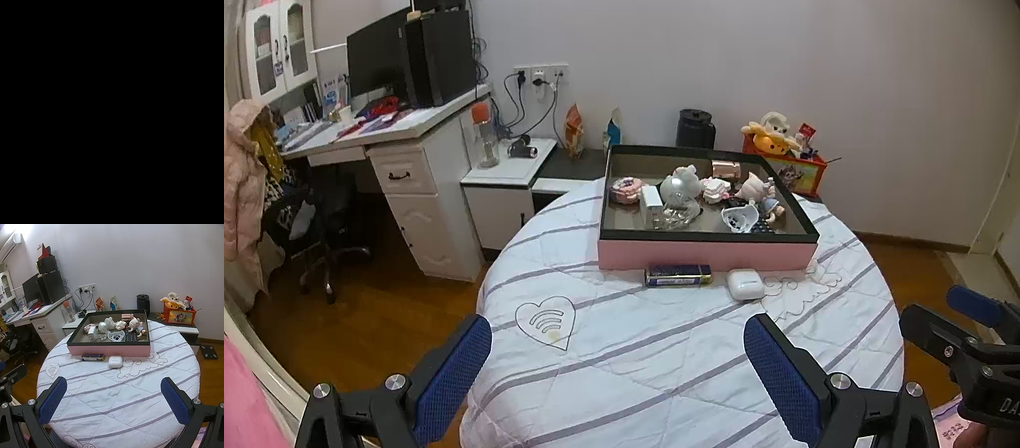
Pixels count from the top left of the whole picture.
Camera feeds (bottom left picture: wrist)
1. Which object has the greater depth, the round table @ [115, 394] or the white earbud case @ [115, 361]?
That would be the white earbud case.
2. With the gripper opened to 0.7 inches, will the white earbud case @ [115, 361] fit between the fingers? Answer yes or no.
No
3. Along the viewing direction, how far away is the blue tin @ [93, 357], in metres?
About 0.365 metres.
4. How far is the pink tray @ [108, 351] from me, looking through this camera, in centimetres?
Estimated at 35.9 centimetres.
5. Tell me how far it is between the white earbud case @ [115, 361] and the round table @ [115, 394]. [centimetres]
~10.0 centimetres
